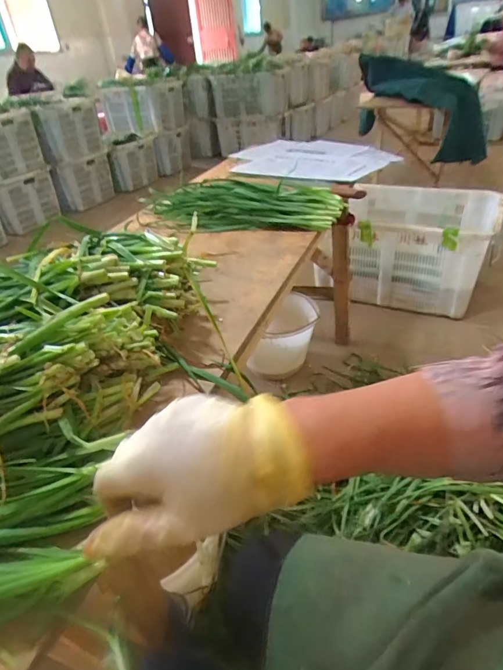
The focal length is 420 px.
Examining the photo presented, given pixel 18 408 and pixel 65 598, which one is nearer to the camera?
pixel 65 598

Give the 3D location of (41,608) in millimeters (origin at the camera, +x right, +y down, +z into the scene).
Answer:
(-144, 187, 287)

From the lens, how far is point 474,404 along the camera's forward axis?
0.264 meters

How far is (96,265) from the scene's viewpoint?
45.9cm

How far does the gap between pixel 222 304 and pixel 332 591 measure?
386 millimetres

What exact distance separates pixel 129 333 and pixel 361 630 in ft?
1.125

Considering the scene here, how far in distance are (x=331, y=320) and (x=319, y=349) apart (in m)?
0.155

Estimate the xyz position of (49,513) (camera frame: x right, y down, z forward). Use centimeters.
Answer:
(-16.0, 14.2, 33.2)

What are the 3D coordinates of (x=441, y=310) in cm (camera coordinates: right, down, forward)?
(81.5, -10.6, 180.0)

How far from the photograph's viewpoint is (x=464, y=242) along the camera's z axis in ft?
4.849

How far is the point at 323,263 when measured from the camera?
1.486 metres

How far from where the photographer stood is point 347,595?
0.392m

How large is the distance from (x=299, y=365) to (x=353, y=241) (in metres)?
0.662

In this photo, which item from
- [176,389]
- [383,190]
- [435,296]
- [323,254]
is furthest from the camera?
[383,190]

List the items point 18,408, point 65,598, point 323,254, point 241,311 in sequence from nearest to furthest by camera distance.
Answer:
point 65,598 < point 18,408 < point 241,311 < point 323,254

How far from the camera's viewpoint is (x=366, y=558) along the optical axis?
1.367 ft

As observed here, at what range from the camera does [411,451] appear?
0.255m

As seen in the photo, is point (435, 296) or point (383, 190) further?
point (383, 190)

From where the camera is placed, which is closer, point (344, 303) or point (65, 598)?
point (65, 598)

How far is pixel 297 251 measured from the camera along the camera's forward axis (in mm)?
776

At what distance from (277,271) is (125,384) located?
0.379m

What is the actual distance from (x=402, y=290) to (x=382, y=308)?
0.458ft

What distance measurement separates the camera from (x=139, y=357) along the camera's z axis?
0.412m
